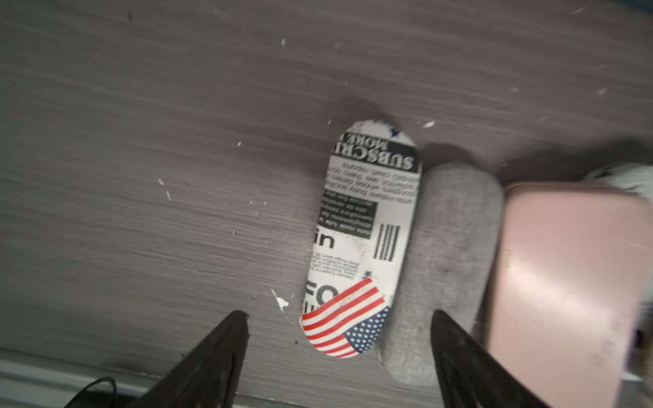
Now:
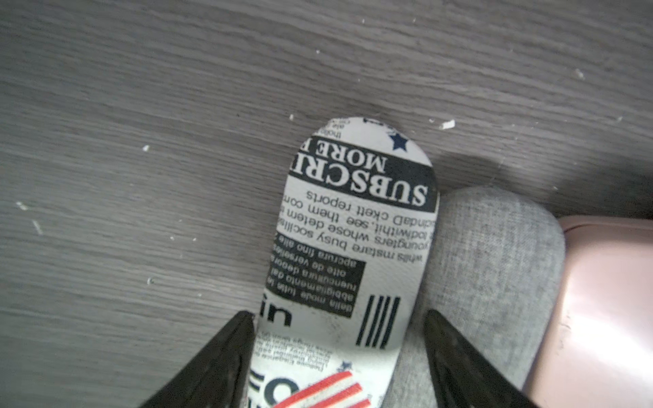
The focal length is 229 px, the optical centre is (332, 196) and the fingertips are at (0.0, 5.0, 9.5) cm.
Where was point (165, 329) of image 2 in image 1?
[242, 267]
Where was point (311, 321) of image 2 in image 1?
[346, 243]
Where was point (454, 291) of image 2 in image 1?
[436, 227]
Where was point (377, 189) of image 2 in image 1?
[383, 159]
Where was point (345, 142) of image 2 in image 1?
[364, 134]
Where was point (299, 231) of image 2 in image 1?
[338, 186]
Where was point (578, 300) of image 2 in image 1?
[516, 231]
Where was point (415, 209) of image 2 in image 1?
[405, 171]
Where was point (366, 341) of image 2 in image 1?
[379, 255]
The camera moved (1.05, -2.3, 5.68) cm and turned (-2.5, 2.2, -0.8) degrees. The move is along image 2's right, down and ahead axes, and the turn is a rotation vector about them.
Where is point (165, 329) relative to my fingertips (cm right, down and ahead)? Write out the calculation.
In image 1: (242, 267)
Lens distortion: small
Without the rotation = (242, 267) rotated by (2.5, -2.2, 0.8) degrees = (232, 256)
Parallax in y = 256 - 329 = -73 px
Pixels from centre = 256 - 196 = 60 px
Depth = (focal length × move down - pixels from centre × move ahead) / parallax = (229 × (-2.3) - 60 × 5.68) / (-73) = (-526.7 - 340.8) / (-73) = -867.5 / (-73) = 11.9 cm
Right of the camera ≈ -8.8 cm
Down from the camera ≈ 6.5 cm
Offset = (right, down, depth) - fingertips = (-8.8, 6.5, 11.9) - (0.0, 5.0, 9.5) = (-8.8, 1.5, 2.4) cm
Would the fingertips close on that exact spot? no
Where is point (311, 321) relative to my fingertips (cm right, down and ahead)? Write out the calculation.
In image 1: (346, 243)
Lens distortion: small
Without the rotation = (346, 243) rotated by (2.5, -2.2, 0.8) degrees = (337, 233)
Parallax in y = 233 - 321 = -88 px
Pixels from centre = 233 - 196 = 37 px
Depth = (focal length × move down - pixels from centre × move ahead) / parallax = (229 × (-2.3) - 37 × 5.68) / (-88) = (-526.7 - 210.16) / (-88) = -736.86 / (-88) = 8.4 cm
Right of the camera ≈ -0.8 cm
Down from the camera ≈ 4.3 cm
Offset = (right, down, depth) - fingertips = (-0.8, 4.3, 8.4) - (0.0, 5.0, 9.5) = (-0.8, -0.7, -1.1) cm
Would the fingertips close on that exact spot? maybe
